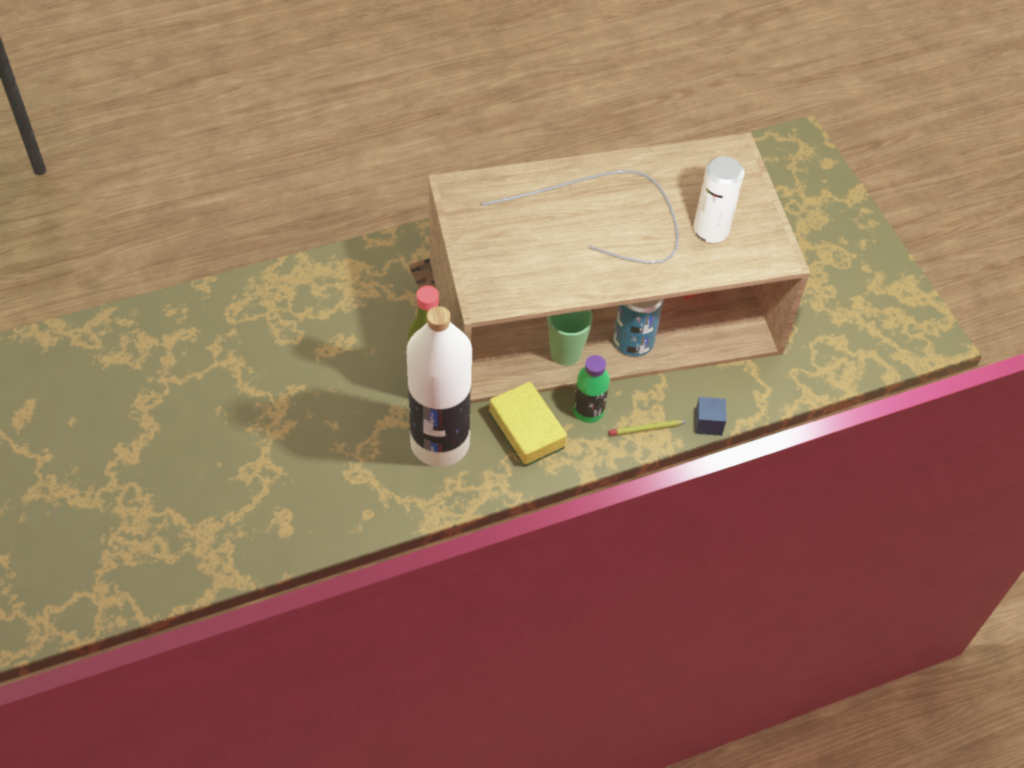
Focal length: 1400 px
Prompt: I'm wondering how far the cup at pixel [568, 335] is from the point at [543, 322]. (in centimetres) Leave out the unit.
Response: 13

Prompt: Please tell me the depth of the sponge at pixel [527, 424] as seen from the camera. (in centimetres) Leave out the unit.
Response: 207

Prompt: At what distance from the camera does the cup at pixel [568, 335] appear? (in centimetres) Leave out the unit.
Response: 208

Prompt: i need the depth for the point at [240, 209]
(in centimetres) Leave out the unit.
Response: 313

